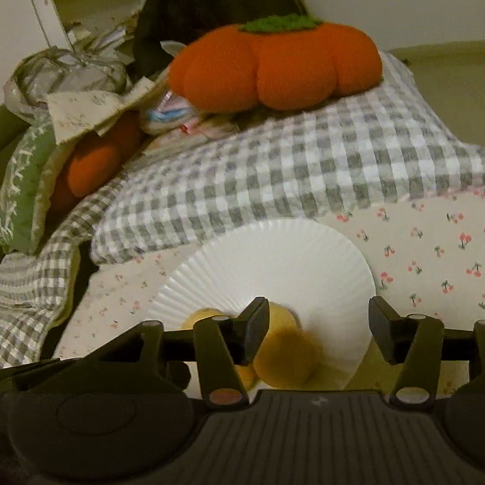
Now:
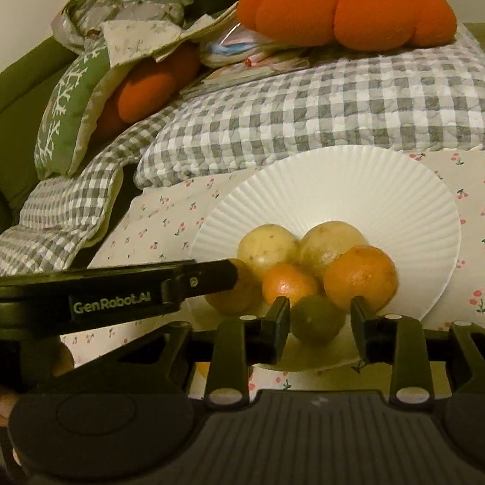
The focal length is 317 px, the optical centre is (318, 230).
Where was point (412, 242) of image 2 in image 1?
[335, 314]
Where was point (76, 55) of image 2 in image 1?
[27, 124]
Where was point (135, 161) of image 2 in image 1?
[88, 238]
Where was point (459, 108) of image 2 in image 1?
[382, 162]
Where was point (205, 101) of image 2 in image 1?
[146, 175]
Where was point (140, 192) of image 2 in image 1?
[97, 269]
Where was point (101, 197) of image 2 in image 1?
[61, 277]
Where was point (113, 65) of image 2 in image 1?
[58, 142]
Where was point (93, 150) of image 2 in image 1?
[50, 227]
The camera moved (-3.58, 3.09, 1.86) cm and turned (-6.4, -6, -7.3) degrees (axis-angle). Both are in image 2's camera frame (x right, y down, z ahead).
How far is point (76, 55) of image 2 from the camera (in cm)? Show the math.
Same point in image 1: (27, 124)
Lens distortion: too large to triangulate
Estimated depth ~ 66.0 cm
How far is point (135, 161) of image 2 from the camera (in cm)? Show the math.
Same point in image 1: (88, 238)
Lens distortion: too large to triangulate
Estimated depth ~ 44.6 cm
